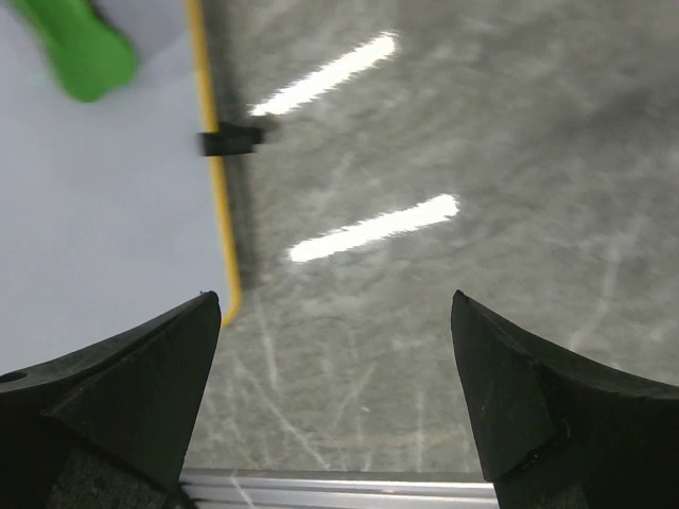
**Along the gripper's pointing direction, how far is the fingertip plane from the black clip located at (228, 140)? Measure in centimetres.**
~11.8 cm

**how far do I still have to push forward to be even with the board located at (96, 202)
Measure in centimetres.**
~9.4 cm

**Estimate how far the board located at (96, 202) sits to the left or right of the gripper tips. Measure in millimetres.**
left 142 mm

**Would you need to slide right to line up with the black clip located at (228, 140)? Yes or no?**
no

